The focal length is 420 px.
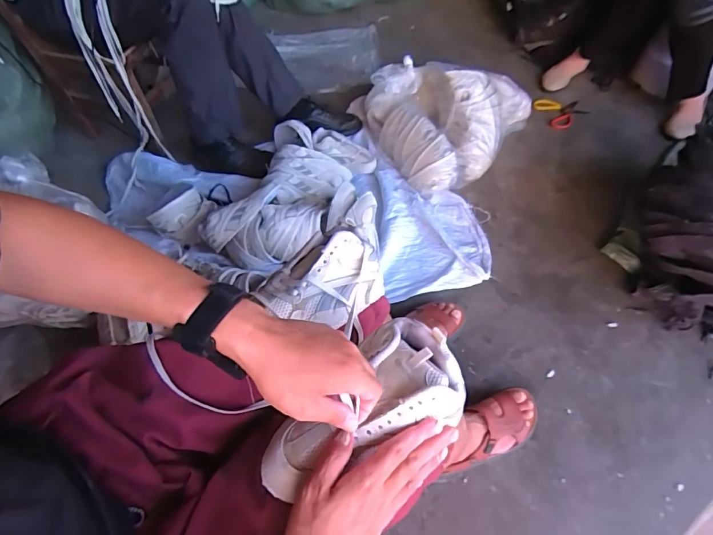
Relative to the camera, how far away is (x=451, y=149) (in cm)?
107.5

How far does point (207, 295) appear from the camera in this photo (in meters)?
0.332

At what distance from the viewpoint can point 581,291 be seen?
1013 mm

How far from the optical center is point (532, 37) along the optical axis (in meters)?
1.429

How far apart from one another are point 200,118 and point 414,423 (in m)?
0.927

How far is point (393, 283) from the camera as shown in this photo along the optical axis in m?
1.026

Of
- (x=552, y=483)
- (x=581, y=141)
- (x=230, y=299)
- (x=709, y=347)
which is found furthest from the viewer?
(x=581, y=141)

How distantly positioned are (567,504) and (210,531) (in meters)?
0.686

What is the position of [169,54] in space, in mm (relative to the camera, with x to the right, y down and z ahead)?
(-410, -468, 913)

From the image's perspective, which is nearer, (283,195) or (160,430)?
(160,430)

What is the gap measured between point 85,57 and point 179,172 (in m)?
0.318

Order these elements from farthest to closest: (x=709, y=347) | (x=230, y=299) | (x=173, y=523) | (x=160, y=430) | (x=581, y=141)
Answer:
(x=581, y=141)
(x=709, y=347)
(x=160, y=430)
(x=173, y=523)
(x=230, y=299)

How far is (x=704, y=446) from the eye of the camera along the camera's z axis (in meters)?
0.820

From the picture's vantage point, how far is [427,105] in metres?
1.221

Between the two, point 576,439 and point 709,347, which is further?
point 709,347

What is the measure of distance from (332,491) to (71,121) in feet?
4.213

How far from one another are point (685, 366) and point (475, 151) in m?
0.684

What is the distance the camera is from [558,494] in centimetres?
77.6

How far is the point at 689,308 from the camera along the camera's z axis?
34.75 inches

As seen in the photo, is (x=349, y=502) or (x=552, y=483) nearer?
(x=349, y=502)

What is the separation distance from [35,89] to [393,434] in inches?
48.61

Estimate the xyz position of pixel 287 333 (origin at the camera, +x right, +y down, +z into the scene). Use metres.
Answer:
(-0.058, 0.056, 0.353)

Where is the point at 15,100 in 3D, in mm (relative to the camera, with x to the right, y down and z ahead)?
(-842, -411, 1028)
